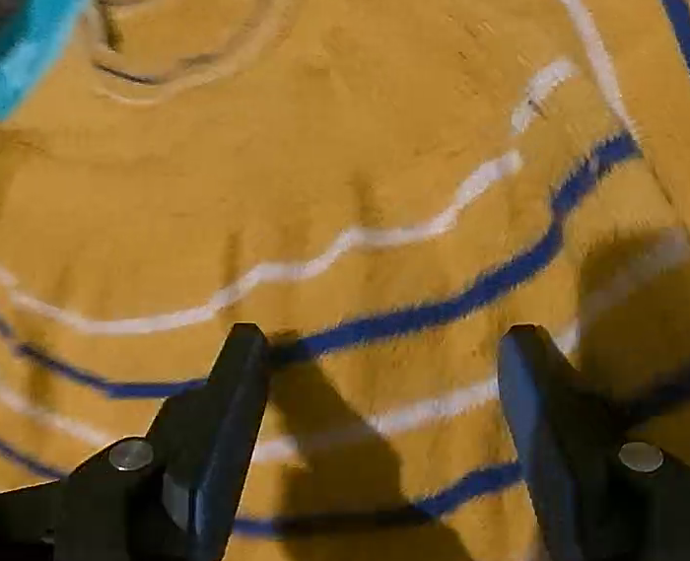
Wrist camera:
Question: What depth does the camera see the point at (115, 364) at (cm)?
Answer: 18.8 cm.

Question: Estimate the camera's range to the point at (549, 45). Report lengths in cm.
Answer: 12.3 cm.

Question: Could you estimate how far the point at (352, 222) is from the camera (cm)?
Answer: 15.1 cm.

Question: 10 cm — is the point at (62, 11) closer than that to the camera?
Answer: No.

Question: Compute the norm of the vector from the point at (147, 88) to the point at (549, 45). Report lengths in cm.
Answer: 15.3 cm.

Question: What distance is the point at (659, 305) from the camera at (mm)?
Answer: 100 mm.

